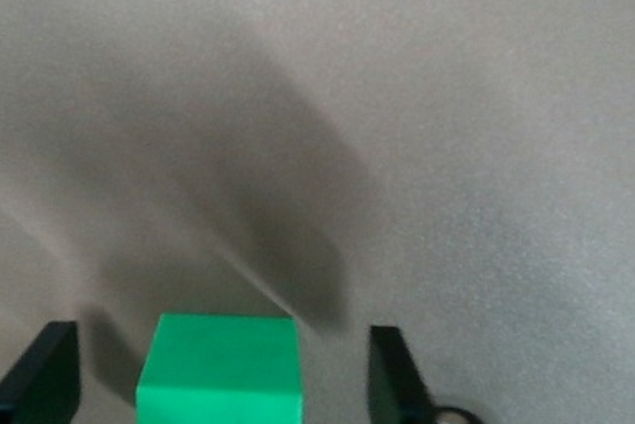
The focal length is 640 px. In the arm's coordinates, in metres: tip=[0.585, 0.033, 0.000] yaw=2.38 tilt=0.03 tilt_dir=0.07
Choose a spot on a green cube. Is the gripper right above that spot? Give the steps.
Green cube: pixel (221, 416)
Going straight down, the gripper lands at: (223, 377)
Error right in the image ~ 0.003 m
Error up in the image ~ 0.013 m (measured parallel to the ground, though from here the point appears below the landing spot)
Image right, in the arm's axes = (cos(yaw), sin(yaw)) = (cos(2.38), sin(2.38)) = (-0.724, 0.690)
Image up, in the arm's axes = (-sin(yaw), cos(yaw)) = (-0.690, -0.724)
Move = error right * image right + error up * image up = 0.003 * (-0.724, 0.690) + 0.013 * (-0.690, -0.724) = (-0.011, -0.007) m
New position = tip + move = (0.585, 0.033) + (-0.011, -0.007) = (0.574, 0.026) m
Distance to move = sqrt((-0.011)**2 + (-0.007)**2) = 0.013 m
Lined up (within 0.02 m)? 0.013 < 0.02, so yes
